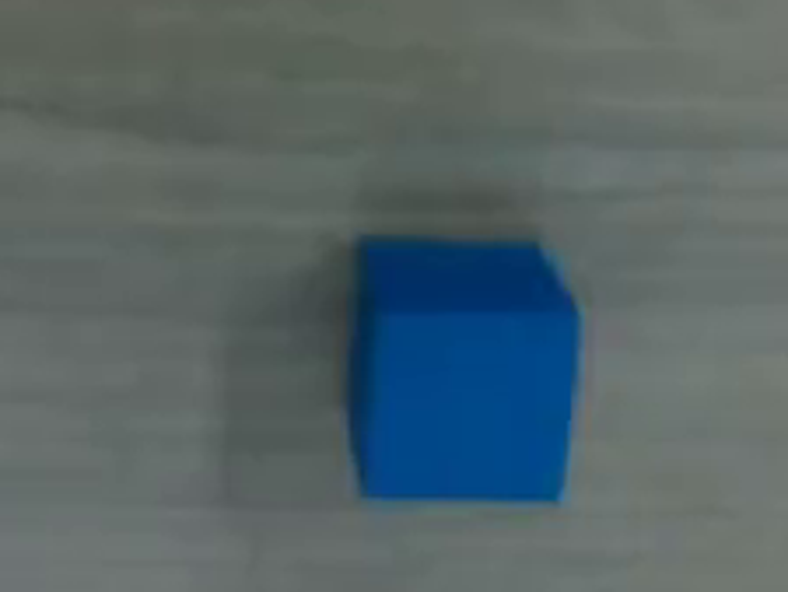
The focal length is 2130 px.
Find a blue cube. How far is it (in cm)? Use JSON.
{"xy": [467, 327], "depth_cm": 25.7}
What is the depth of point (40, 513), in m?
0.292
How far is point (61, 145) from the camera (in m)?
0.275
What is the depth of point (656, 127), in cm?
27.7
